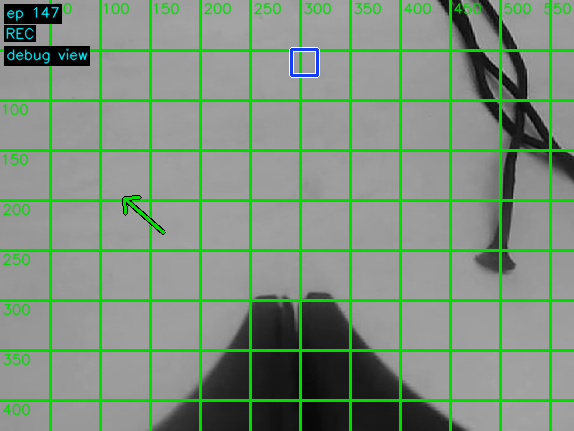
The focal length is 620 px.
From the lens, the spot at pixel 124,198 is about 38.3 centimetres away.
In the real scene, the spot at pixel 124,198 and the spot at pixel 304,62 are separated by 17.6 centimetres, point to point.
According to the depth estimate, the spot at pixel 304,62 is 46.9 centimetres from the camera.
